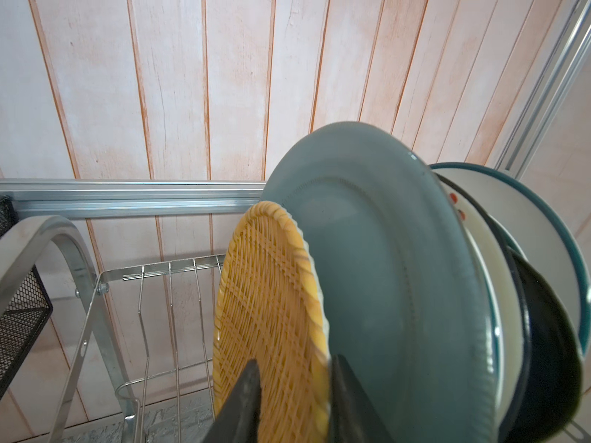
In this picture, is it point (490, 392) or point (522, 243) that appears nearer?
point (490, 392)

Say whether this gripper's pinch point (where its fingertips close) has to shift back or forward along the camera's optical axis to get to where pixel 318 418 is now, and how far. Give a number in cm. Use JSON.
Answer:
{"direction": "back", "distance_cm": 1.7}

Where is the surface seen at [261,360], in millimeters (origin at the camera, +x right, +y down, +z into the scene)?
(-21, 80, 151)

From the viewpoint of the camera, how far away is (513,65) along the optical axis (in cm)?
41.9

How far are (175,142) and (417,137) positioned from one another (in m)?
0.372

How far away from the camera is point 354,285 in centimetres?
13.1

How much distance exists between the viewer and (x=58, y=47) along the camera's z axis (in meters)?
0.236

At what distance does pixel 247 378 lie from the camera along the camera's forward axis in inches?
3.18

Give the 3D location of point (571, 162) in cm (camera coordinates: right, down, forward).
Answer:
(47.6, -9.5, 42.8)

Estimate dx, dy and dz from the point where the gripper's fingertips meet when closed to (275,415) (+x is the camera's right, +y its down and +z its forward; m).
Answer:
(-0.010, 0.036, 0.025)

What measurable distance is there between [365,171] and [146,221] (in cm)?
30.3

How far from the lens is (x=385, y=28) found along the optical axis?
328 millimetres

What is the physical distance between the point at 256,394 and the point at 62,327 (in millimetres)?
398

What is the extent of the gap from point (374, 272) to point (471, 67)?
1.450 ft

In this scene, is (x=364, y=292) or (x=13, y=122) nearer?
(x=364, y=292)

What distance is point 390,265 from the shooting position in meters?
0.112

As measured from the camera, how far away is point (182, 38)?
26.3 centimetres

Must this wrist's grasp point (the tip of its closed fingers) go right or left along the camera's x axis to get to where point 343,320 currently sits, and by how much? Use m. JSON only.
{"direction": "right", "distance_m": 0.026}

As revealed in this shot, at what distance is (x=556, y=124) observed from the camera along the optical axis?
44.5 cm

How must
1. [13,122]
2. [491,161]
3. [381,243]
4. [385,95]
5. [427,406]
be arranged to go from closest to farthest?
[427,406] → [381,243] → [13,122] → [385,95] → [491,161]

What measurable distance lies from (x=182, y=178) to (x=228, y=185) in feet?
0.200

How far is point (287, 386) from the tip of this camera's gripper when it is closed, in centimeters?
3.0

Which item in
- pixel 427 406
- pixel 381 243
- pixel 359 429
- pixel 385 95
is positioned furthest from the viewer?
pixel 385 95

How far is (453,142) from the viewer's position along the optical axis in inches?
17.72

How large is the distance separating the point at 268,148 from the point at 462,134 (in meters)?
0.359

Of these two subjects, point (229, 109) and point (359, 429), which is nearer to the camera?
point (359, 429)

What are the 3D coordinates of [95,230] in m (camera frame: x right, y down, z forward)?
(-0.245, 0.010, 0.304)
